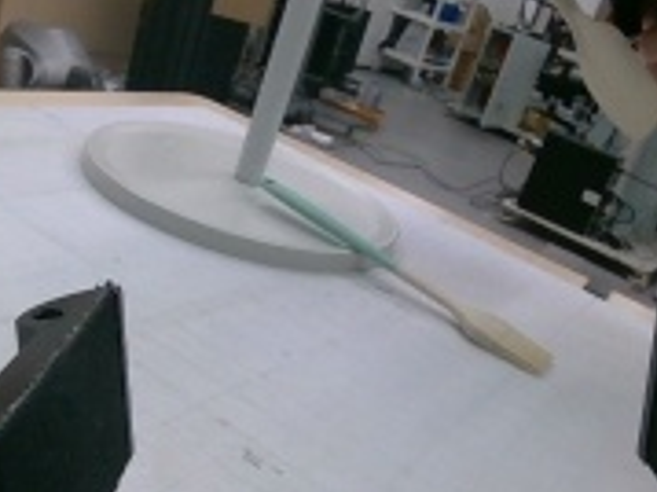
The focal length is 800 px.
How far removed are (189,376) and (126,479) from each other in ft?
0.24

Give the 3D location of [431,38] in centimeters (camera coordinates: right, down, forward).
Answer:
(57.8, -116.6, 462.0)

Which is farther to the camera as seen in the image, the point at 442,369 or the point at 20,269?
the point at 442,369

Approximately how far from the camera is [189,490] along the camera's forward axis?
0.25m

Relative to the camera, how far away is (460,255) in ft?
1.96

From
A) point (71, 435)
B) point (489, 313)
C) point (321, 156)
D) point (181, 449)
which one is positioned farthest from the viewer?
point (321, 156)

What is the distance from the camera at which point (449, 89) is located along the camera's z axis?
4.64 m

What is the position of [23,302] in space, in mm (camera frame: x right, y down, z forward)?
(-126, 24, 326)

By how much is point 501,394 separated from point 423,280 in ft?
0.34

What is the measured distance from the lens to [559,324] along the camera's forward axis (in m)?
0.53

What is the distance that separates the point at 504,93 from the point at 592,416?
4252 millimetres

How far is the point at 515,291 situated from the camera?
22.04 inches

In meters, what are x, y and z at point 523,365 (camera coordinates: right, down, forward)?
(0.106, 0.066, 0.434)

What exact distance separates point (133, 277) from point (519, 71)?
170.36 inches

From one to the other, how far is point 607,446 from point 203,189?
0.28 meters

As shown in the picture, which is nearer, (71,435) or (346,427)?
(71,435)

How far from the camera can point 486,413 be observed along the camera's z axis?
373 mm

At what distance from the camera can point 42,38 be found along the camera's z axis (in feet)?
8.24

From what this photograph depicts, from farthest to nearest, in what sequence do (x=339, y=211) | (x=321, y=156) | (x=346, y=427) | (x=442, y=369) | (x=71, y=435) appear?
(x=321, y=156) > (x=339, y=211) > (x=442, y=369) > (x=346, y=427) > (x=71, y=435)

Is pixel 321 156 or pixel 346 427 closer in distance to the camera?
pixel 346 427

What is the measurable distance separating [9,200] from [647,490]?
1.133ft

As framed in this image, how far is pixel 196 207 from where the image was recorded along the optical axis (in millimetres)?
461

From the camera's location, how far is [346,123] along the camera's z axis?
3.93m
